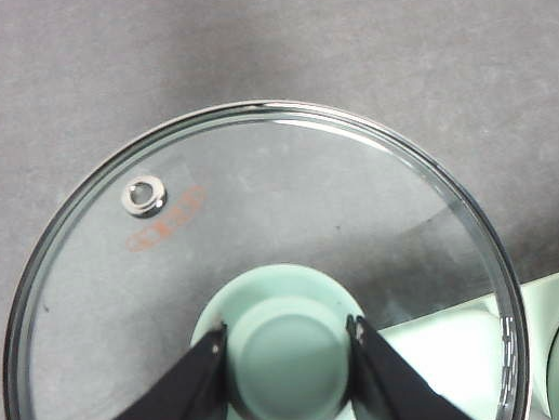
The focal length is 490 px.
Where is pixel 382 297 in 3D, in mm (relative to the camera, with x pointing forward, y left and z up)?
(382, -80, -68)

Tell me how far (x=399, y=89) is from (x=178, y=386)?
0.391 meters

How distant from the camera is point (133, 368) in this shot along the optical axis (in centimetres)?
36.3

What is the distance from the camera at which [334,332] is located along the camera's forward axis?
0.352ft

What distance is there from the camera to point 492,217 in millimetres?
405

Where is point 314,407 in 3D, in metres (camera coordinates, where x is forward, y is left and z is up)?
(0.102, -0.007, -0.041)

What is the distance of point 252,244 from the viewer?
39.0 cm

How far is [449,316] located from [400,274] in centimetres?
9.0

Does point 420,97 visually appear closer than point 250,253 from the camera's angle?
No

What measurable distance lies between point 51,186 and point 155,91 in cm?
11.5

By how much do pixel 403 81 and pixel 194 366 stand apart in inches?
15.33

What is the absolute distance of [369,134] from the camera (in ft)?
0.577

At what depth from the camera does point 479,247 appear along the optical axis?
0.172m

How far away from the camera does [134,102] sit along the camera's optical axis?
41.9cm

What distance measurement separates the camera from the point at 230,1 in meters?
0.449

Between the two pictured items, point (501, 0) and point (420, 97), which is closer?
point (420, 97)

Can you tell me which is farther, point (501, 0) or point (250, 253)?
point (501, 0)
